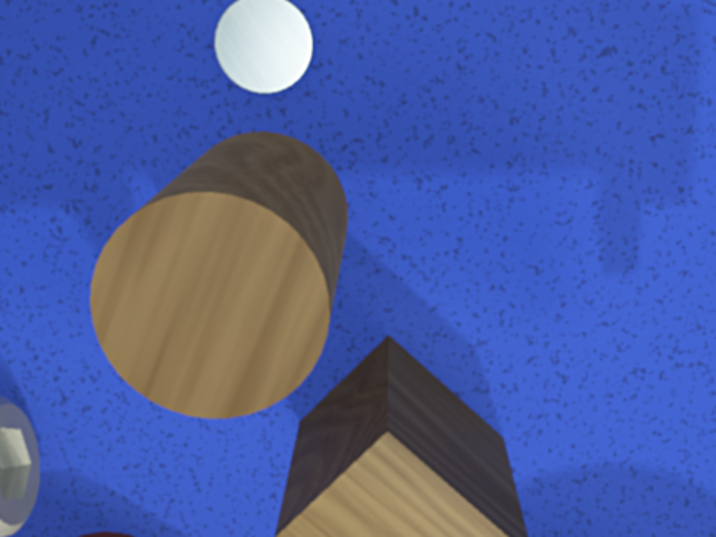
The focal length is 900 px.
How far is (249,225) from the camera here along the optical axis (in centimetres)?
14.0

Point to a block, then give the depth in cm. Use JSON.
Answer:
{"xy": [403, 499], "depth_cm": 16.9}

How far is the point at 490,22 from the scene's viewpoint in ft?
0.621

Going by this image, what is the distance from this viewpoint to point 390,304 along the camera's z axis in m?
0.209

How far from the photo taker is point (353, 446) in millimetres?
175

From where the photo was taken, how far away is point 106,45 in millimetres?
194

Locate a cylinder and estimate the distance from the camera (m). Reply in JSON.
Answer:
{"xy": [225, 278], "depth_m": 0.143}

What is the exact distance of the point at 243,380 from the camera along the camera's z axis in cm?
14.8

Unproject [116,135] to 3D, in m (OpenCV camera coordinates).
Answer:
(-0.053, -0.030, 0.200)

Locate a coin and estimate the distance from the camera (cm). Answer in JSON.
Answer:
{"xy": [263, 43], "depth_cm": 19.1}

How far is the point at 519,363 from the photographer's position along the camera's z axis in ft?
0.697

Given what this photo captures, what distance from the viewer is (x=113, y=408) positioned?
22.0cm

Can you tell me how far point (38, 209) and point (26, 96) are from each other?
0.026 meters

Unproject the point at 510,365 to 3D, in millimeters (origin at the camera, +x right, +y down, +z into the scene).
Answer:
(36, 23, 213)

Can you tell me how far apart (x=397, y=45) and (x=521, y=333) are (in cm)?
7.2
